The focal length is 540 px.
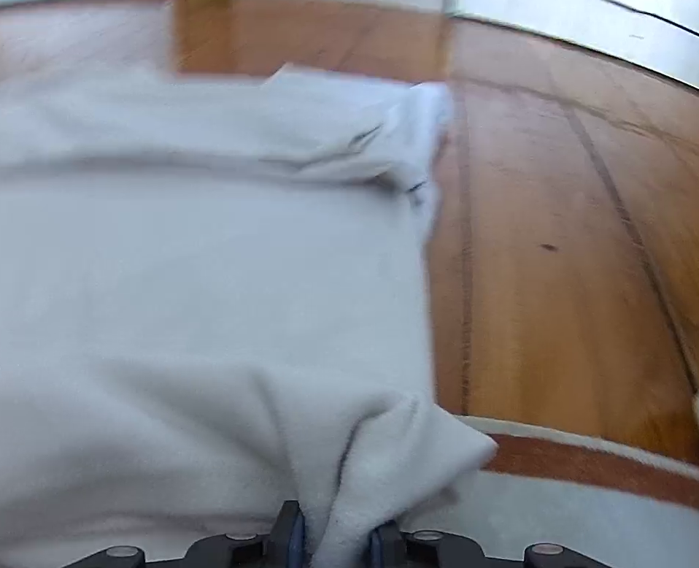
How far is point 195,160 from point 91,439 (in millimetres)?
253

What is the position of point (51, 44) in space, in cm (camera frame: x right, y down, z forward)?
(-43.4, -38.6, 68.6)

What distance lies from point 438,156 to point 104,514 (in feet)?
1.111

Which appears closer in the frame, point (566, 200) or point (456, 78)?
point (566, 200)

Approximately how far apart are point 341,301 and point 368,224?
6.9 cm

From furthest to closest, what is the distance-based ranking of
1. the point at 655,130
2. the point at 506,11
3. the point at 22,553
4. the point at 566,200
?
the point at 506,11
the point at 655,130
the point at 566,200
the point at 22,553

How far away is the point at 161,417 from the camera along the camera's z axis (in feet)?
0.469

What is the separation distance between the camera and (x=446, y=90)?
533mm

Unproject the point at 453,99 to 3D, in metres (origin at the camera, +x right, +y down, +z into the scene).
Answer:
(0.101, -0.183, 0.511)

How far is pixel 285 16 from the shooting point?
78.6 centimetres

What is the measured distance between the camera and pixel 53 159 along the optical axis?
1.163ft

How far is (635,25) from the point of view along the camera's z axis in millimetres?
908

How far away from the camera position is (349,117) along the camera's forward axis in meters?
0.425

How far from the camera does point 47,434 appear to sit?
0.433 feet

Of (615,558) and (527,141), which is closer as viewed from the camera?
(615,558)

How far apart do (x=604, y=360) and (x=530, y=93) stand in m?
0.428

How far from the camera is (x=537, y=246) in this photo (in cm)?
31.7

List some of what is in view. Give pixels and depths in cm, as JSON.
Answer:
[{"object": "wooden floor", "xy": [559, 235], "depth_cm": 33.1}]
